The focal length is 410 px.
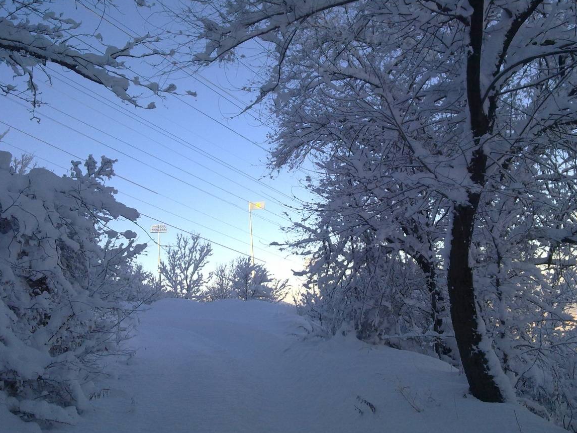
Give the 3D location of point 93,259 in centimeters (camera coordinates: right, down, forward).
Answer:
(-274, 60, 578)

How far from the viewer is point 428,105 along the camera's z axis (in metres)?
5.00

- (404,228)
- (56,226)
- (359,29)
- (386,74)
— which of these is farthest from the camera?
(404,228)

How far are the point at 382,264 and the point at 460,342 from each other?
297 cm

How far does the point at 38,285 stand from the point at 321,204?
3.92m

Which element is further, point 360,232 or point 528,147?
point 360,232

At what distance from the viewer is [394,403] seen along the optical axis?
4.52 metres

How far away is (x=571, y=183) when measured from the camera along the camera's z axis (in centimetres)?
447

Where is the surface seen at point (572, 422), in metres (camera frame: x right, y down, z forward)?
(2.97, 2.15, 4.20)

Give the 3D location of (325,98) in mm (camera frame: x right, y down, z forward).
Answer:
(538, -1688, 5799)

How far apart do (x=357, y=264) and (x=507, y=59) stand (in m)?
4.13

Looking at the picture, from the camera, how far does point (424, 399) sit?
176 inches

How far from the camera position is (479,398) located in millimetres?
4234

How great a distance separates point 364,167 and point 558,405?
369 cm

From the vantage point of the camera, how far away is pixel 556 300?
565cm

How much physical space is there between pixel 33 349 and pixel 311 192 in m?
5.08

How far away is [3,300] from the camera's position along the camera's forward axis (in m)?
3.75

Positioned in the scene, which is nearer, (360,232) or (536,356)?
(536,356)

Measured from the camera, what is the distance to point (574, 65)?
11.7ft

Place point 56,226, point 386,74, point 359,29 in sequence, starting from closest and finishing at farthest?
1. point 56,226
2. point 359,29
3. point 386,74

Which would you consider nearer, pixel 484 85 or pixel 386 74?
pixel 484 85

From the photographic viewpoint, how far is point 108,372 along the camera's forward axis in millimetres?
5450

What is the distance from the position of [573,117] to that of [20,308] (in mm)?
5723
